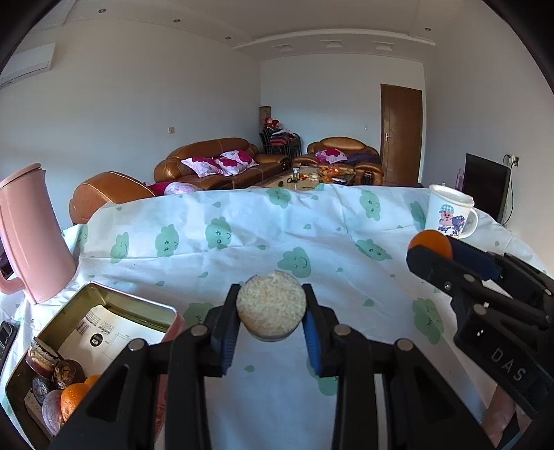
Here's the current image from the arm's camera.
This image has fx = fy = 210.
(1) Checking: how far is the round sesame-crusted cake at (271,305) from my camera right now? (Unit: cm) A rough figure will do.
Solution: 9 centimeters.
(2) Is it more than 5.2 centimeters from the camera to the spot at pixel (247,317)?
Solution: Yes.
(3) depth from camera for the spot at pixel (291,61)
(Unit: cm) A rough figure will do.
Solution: 338 centimeters.
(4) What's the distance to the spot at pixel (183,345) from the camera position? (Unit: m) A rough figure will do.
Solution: 0.07 meters.
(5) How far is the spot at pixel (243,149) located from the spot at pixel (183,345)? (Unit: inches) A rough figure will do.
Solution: 144 inches.
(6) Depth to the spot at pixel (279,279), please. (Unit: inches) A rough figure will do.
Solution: 4 inches.
